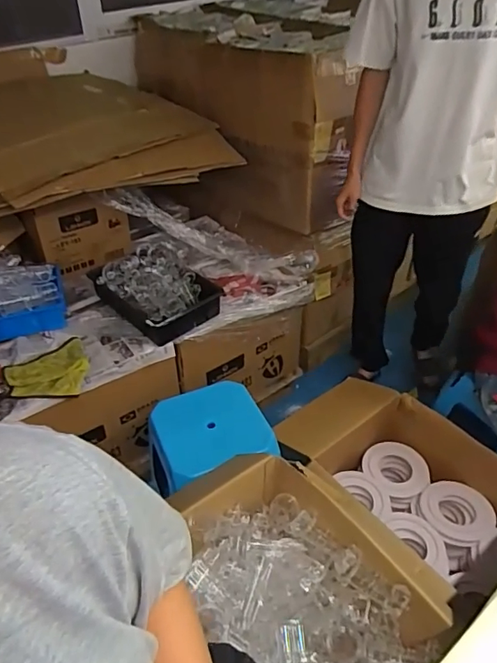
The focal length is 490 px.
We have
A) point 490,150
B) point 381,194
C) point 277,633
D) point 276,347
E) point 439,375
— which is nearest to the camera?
point 277,633

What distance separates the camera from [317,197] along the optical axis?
1728 mm

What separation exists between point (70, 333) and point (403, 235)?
1.089m

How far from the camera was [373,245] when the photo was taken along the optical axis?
5.493 feet

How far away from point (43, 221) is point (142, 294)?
448 millimetres

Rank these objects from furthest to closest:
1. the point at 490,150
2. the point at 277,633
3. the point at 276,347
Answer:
the point at 276,347
the point at 490,150
the point at 277,633

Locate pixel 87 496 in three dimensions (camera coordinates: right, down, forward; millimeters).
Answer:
(-89, 91, 262)

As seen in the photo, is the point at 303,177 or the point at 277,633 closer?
the point at 277,633

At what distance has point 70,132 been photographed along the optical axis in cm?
148.2

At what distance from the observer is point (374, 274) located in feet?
5.777

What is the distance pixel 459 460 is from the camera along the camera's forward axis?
1.453 m

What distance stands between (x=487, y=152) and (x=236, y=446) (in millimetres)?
1036

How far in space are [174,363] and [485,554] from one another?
102.2cm

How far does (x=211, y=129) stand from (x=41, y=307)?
877 millimetres

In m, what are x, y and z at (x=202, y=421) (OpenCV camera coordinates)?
(-0.128, 0.249, 1.331)

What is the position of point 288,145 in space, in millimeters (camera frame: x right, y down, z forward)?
(127, -600, 1652)

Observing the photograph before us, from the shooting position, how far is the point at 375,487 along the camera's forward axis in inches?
58.30

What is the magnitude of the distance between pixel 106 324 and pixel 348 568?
103.0 centimetres

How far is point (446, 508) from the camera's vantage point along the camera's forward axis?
1.417 meters

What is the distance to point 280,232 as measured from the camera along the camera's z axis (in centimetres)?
191.2

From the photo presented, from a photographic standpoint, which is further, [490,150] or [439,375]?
[439,375]

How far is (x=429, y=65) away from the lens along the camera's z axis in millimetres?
1273

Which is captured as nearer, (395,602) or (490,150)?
(395,602)
